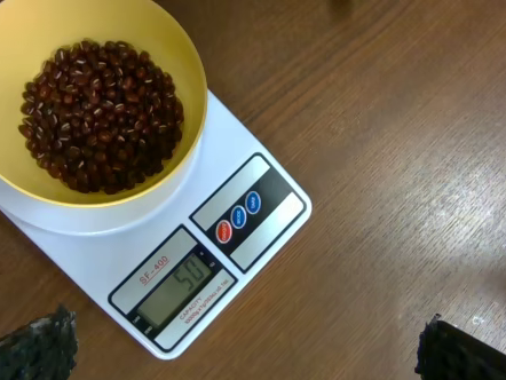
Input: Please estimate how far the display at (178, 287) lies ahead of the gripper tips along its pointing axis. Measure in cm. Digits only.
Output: 12.9
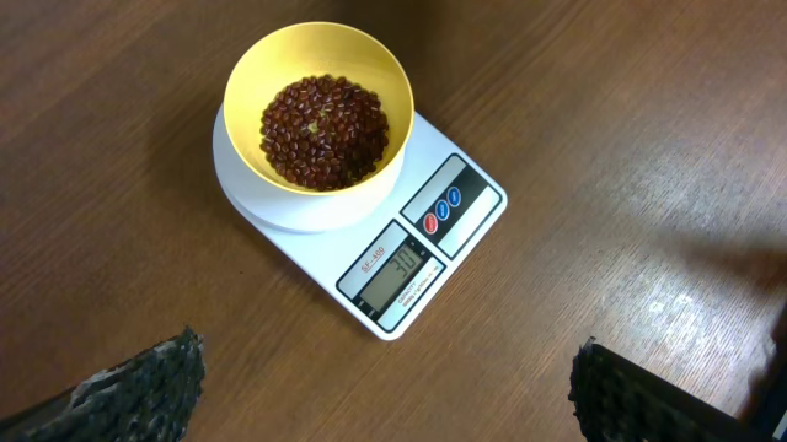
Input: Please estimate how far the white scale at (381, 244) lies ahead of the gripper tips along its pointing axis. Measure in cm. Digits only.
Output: 19.4
